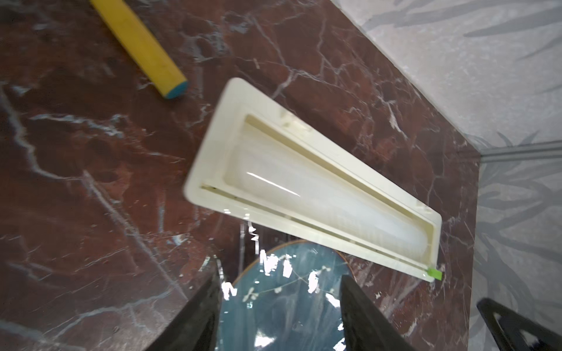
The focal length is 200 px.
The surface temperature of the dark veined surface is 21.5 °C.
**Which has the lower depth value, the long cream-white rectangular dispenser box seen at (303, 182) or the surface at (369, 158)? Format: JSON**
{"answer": "long cream-white rectangular dispenser box seen at (303, 182)"}

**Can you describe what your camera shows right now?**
A long cream-white rectangular box with a recessed face and a small green piece at one corner lies on a dark reddish-brown surface with pale veins. Nearby are a round, shiny bluish-grey object and a yellow bar with a blue end. Dark gripper fingers show at the bottom, and a pale grey patterned area is on the right.

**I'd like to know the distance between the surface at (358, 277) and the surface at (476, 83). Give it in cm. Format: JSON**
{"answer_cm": 46.1}

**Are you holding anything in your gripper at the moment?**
No, the gripper doesn't appear to be holding anything.

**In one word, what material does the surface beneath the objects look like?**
Marble

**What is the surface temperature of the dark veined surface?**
It is 21.5 °C.

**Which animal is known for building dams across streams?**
The beaver

